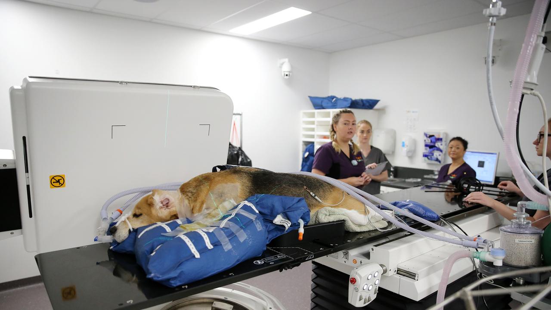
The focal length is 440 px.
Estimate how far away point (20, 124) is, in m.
1.424
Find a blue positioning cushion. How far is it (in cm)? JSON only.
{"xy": [214, 239], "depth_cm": 130.6}
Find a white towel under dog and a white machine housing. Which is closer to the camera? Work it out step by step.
White towel under dog: at (348, 223), depth ≈ 174.0 cm
White machine housing: at (106, 148), depth ≈ 157.5 cm
Compare the depths: 157.5 < 174.0
Answer: white machine housing
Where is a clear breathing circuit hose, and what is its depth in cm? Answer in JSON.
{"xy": [334, 182], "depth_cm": 167.0}
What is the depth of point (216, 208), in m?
1.585
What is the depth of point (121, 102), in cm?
158.5
